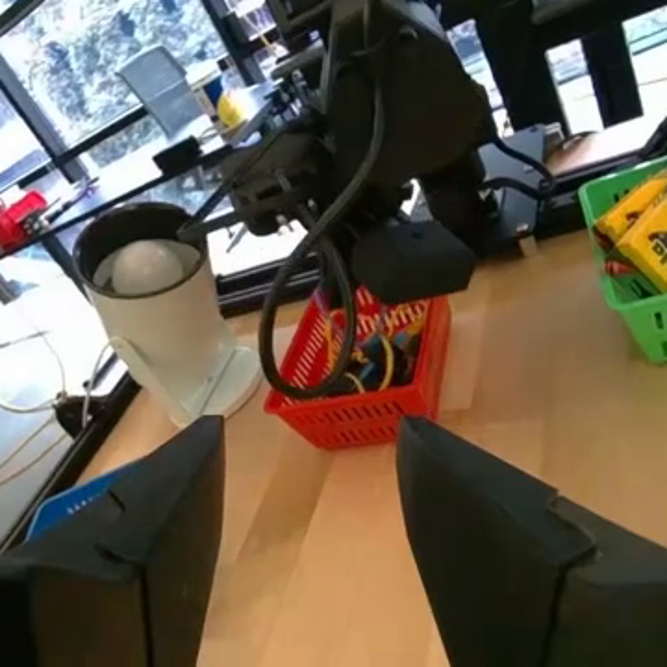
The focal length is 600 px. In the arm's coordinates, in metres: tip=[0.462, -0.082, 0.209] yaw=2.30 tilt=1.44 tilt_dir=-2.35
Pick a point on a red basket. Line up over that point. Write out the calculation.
Red basket: pixel (369, 362)
Where the gripper would land: below the picture
Offset right in the picture ≈ -0.003 m
Offset up in the picture ≈ 0.267 m
Picture right, in the arm's axes = (cos(yaw), sin(yaw)) = (cos(2.30), sin(2.30)) = (-0.666, 0.746)
Picture up, in the arm's axes = (-sin(yaw), cos(yaw)) = (-0.746, -0.666)
Move = offset right · picture right + offset up · picture up = -0.003 · (-0.666, 0.746) + 0.267 · (-0.746, -0.666) = (-0.197, -0.180) m
Target = tip + move = (0.462, -0.082) + (-0.197, -0.180) = (0.265, -0.262) m
Length of the move = √((-0.197)² + (-0.180)²) = 0.267 m
Lined up before moving (within 0.02 m)? 0.267 ≥ 0.02, so no
